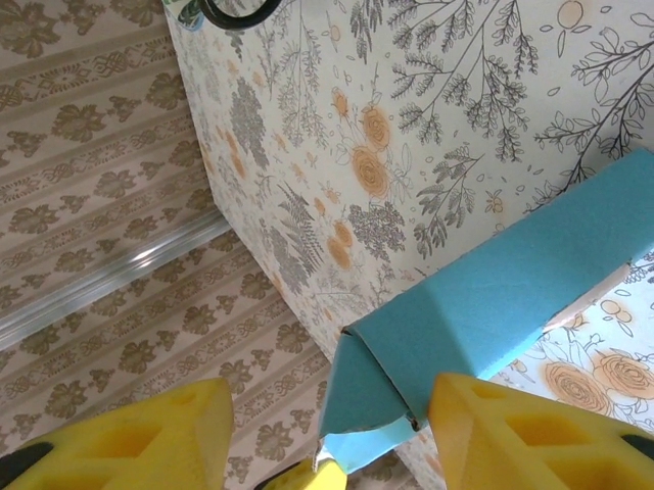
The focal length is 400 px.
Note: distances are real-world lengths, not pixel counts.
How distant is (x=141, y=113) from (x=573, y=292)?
0.660 metres

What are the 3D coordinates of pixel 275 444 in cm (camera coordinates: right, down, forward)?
(-10.0, 36.7, 72.7)

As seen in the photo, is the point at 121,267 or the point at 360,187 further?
the point at 121,267

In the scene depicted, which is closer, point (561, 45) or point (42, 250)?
point (561, 45)

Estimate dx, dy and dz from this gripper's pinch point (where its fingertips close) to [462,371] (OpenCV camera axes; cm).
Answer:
(3.3, -0.3, 0.8)

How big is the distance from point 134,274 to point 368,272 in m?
0.646

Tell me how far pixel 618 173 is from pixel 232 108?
0.432 m

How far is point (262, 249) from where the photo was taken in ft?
2.363

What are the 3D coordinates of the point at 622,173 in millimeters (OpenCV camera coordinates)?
(101, -25, 135)

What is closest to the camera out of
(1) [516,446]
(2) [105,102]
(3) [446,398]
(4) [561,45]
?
(1) [516,446]

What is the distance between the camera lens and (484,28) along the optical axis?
0.170 m

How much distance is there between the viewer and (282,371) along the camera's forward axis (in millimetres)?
792

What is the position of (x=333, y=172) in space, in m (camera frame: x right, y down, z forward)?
(0.003, -0.063, 0.349)

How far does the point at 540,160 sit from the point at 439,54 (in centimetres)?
7.1

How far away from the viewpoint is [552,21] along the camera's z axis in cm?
14.8

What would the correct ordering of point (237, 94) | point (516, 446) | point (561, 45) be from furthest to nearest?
point (237, 94) > point (561, 45) > point (516, 446)

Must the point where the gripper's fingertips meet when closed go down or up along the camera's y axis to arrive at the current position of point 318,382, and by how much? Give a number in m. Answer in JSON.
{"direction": "down", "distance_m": 0.237}

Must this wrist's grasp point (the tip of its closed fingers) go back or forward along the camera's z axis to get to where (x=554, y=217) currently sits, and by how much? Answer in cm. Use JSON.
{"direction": "forward", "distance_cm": 3.1}

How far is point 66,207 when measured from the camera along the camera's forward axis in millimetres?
664

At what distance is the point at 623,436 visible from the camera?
0.207 feet

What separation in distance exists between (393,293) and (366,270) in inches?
1.56

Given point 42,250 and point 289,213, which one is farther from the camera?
point 42,250

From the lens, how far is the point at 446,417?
87 mm

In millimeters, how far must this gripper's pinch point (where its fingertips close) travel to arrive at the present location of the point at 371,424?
12

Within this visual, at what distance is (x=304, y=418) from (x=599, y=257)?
0.726m

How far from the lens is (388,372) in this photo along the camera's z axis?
0.329 ft

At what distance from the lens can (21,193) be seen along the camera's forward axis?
596mm
